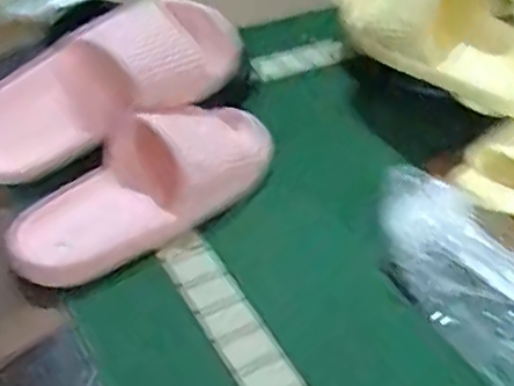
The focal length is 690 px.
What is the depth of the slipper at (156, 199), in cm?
58.9
